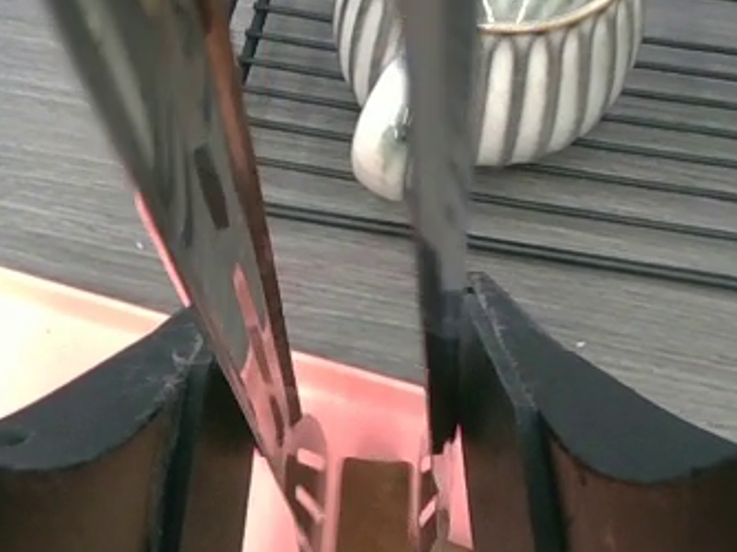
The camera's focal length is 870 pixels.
[request] i need the depth for the spot at (561, 14)
[reply] The depth is 0.249 m.
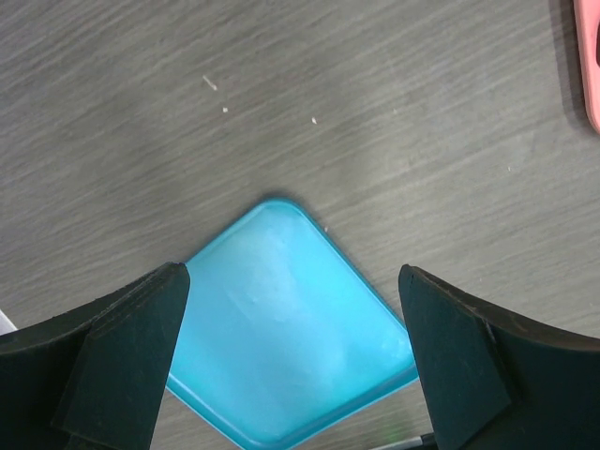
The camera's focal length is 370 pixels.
[request] i need the depth for the spot at (174, 417)
[reply] The depth is 0.330 m.
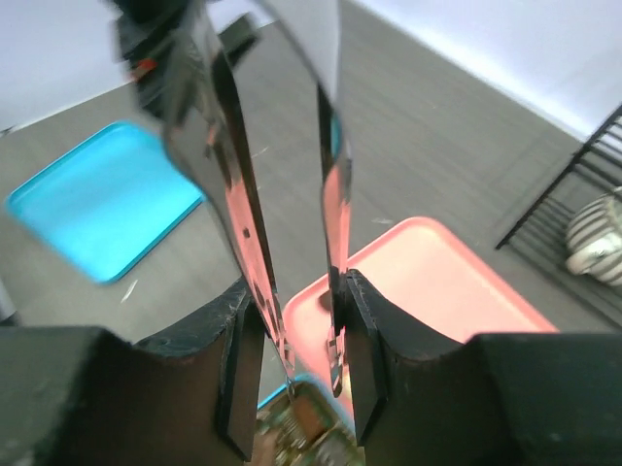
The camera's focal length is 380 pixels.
[request] i need the depth for the spot at (56, 205)
[reply] The depth is 0.451 m.
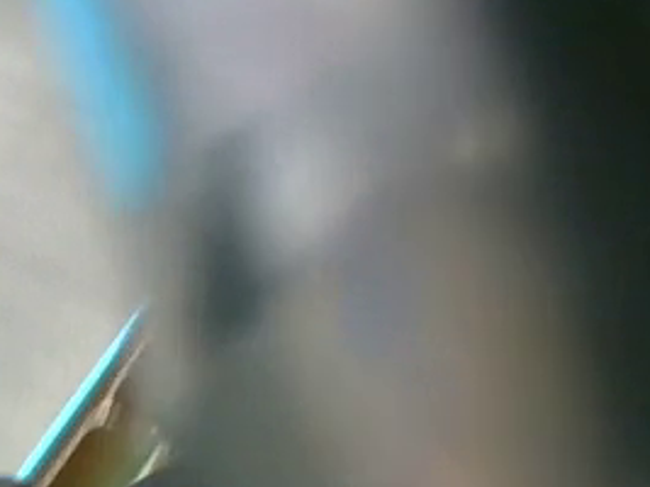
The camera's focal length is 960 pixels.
[request] i need the depth for the spot at (49, 359)
[reply] The depth is 0.405 m.
